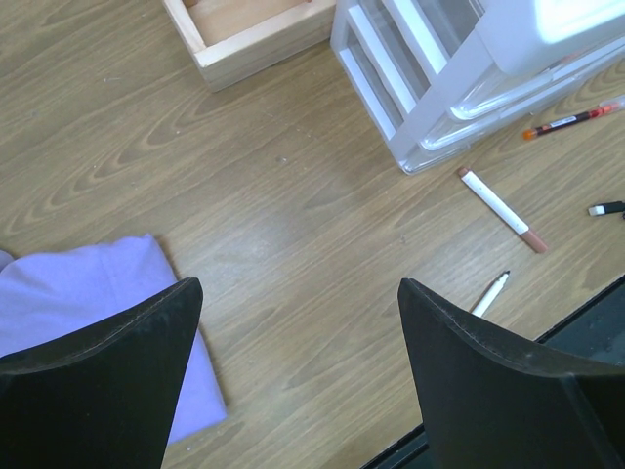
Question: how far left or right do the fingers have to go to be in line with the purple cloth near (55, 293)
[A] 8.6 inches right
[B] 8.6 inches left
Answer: B

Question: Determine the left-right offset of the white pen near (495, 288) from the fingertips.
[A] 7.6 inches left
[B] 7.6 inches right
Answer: B

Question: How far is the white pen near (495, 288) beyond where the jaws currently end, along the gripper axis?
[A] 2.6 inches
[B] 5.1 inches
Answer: B

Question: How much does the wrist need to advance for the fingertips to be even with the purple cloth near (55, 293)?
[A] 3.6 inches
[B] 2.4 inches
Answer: A

